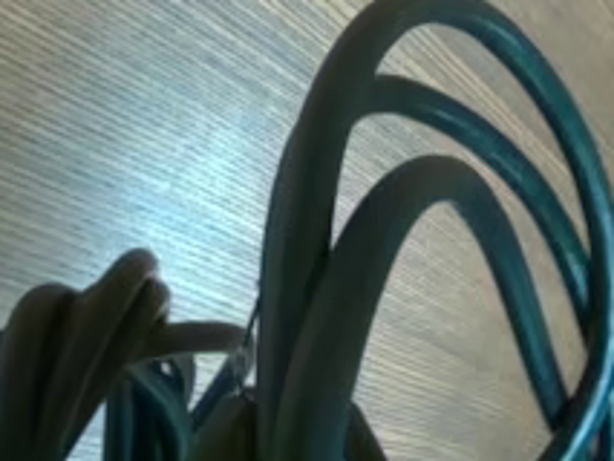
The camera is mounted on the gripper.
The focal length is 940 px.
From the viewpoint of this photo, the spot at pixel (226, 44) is 26.7 centimeters away.
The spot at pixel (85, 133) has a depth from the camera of 24.5 centimeters.
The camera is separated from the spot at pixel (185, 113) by 26.7 centimeters.
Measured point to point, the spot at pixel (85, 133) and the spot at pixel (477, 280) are 21.9 centimeters apart.
